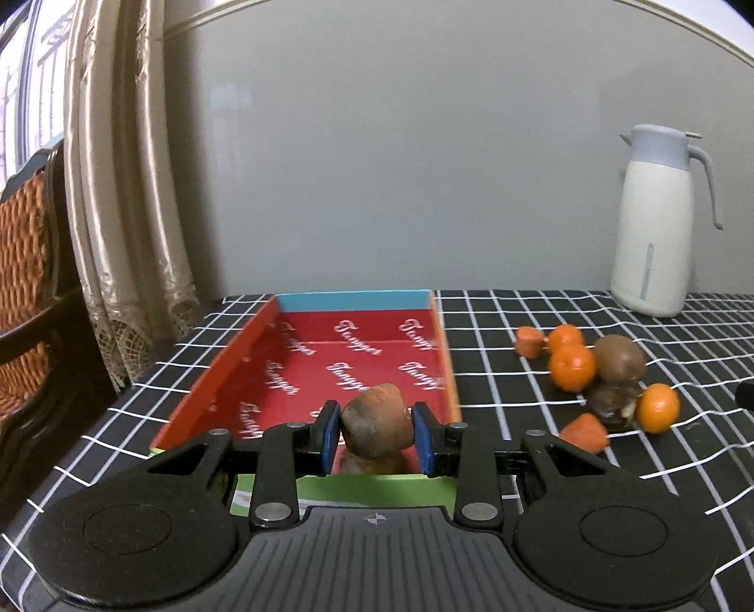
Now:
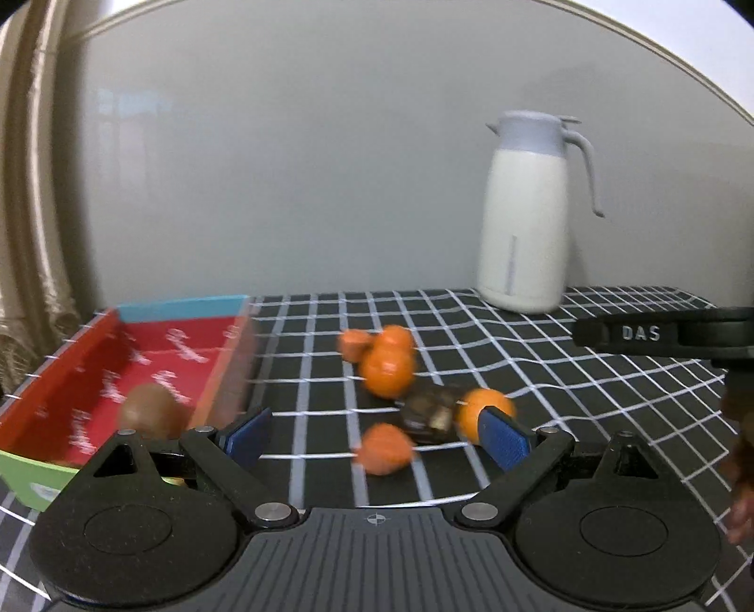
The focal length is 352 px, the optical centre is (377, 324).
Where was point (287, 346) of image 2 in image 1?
[458, 340]
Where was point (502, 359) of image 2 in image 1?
[650, 359]
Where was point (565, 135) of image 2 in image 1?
[690, 150]
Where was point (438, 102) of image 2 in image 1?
[572, 109]
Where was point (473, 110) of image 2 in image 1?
[603, 118]
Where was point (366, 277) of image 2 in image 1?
[509, 276]
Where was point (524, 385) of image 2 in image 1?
[672, 383]
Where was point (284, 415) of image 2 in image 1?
[486, 406]
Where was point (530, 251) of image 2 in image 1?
[663, 259]
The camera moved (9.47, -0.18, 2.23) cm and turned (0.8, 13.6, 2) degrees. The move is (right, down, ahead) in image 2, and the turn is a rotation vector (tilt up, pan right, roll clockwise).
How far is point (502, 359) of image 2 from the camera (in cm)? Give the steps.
Same point in image 1: (650, 359)
Lens distortion: too large to triangulate
Depth: about 33.8 cm
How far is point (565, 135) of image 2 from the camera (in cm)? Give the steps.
Same point in image 1: (690, 150)
Lens distortion: too large to triangulate
Depth: about 35.4 cm
